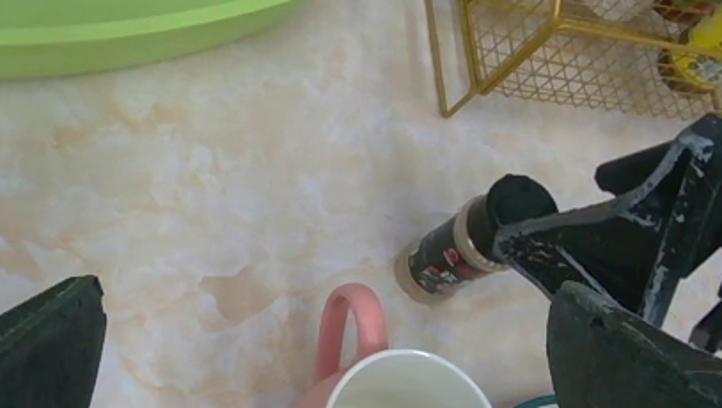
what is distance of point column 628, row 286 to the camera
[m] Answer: About 0.293 metres
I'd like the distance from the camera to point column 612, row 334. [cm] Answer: About 11.8 centimetres
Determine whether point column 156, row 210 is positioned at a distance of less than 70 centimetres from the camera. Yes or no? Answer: Yes
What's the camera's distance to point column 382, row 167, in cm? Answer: About 47.3 centimetres
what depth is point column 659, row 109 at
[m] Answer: About 0.589 metres
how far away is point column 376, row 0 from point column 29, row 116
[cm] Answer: About 24.1 centimetres
